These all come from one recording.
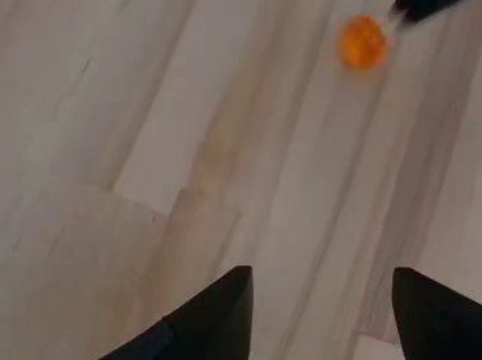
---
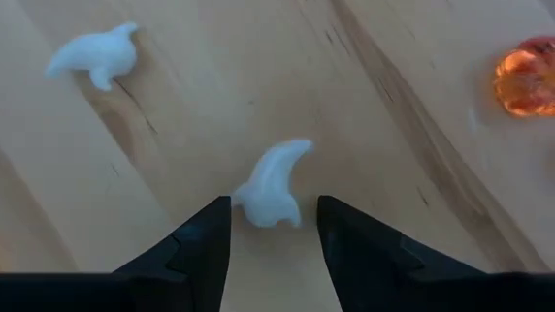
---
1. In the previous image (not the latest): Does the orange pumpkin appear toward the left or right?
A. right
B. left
A.
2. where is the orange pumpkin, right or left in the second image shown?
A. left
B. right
B.
